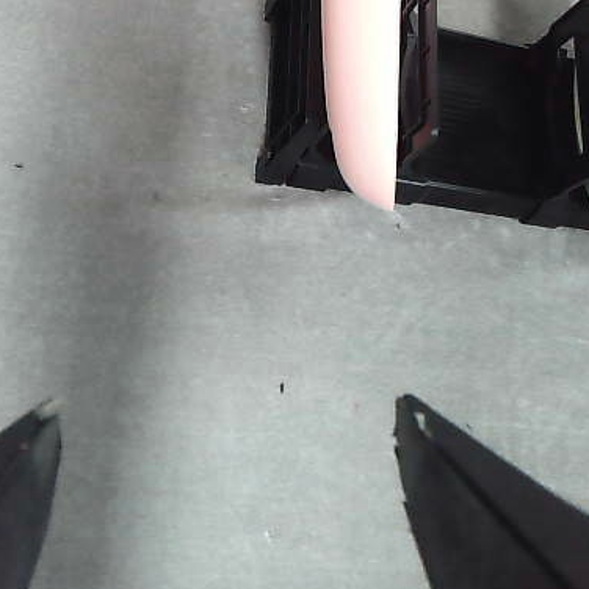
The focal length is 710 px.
In the image from the wrist camera, what shift lines the gripper up on the pink plate at (362, 28)?
a) 4.7 cm left; 5.6 cm up
b) 4.7 cm right; 5.6 cm up
c) 4.7 cm left; 5.6 cm down
d) 4.7 cm right; 5.6 cm down
Answer: b
Which way to the rack at (484, 110) from the tool tip, left or right?
a) left
b) right
Answer: b
How far should I advance the hand so its fingertips are level with the pink plate at (362, 28)?
a) 39.9 cm
b) 10.4 cm
c) 25.5 cm
d) 16.3 cm
Answer: d
